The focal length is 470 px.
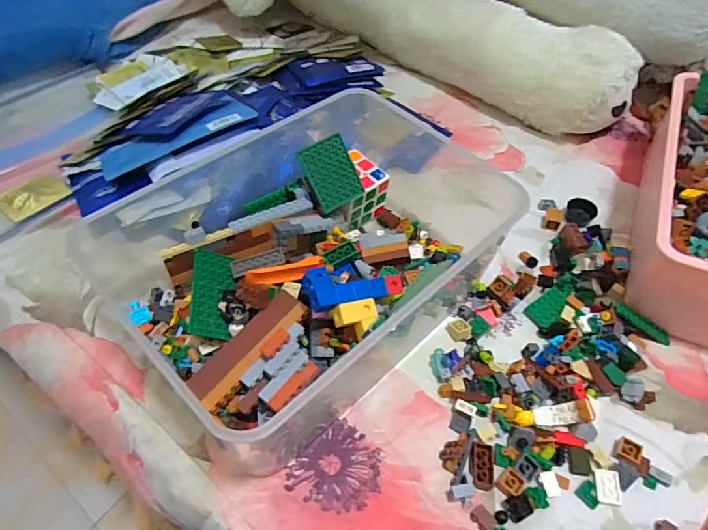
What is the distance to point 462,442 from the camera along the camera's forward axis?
0.372 metres

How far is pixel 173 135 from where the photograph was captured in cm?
49.8

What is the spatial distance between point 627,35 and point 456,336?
0.472 m

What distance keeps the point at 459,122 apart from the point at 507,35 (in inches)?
4.66

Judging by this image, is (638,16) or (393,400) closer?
(393,400)

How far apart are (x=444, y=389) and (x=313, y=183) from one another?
222 mm

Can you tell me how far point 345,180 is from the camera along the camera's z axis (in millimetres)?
458

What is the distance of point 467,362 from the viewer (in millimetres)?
415

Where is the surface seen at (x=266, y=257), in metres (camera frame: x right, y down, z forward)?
(-0.079, -0.007, 0.425)

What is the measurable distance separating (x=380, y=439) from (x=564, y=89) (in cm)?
46.4

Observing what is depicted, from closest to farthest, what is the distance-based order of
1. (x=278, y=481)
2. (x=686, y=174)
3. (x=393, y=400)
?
(x=278, y=481) < (x=393, y=400) < (x=686, y=174)

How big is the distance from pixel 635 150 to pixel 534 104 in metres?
0.148

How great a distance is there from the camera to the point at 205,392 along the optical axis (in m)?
0.353

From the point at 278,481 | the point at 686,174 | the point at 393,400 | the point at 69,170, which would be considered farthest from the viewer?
the point at 69,170

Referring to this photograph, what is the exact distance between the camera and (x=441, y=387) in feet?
1.310

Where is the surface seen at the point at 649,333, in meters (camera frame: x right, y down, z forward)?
(0.277, 0.064, 0.441)

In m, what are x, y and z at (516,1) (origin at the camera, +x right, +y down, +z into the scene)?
(0.217, -0.352, 0.627)

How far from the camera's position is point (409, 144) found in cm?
58.1

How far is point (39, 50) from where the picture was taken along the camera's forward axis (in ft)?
2.026

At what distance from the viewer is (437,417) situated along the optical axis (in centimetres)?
38.7

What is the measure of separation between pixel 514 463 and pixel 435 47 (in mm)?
525

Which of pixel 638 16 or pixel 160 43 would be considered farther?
pixel 160 43

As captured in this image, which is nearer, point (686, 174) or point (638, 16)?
point (686, 174)
